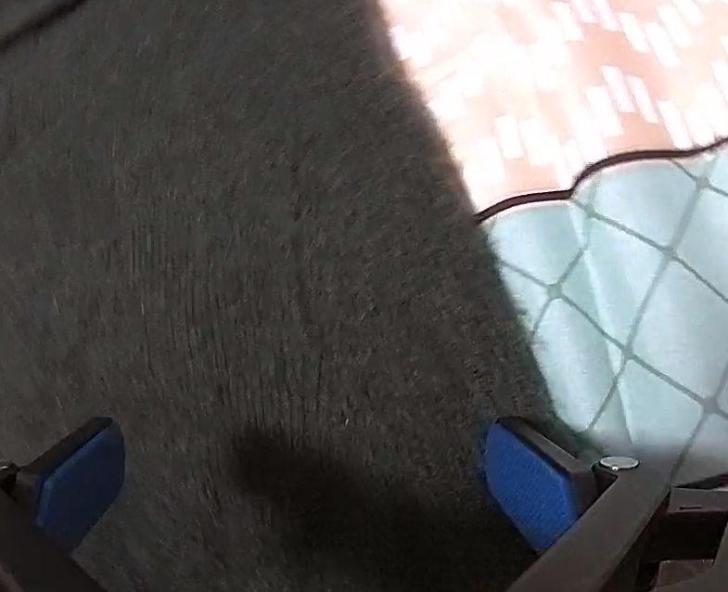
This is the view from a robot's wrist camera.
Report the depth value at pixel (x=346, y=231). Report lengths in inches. It's about 7.9 inches away.
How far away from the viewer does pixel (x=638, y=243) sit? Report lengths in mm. I'd say 166 millimetres.
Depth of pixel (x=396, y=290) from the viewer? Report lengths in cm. About 18.9 centimetres from the camera.
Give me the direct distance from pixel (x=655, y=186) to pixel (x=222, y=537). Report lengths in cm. approx 15.3 centimetres
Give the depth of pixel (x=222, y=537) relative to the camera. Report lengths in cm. 18.8 centimetres or so.
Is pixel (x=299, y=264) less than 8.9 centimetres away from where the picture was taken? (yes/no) no
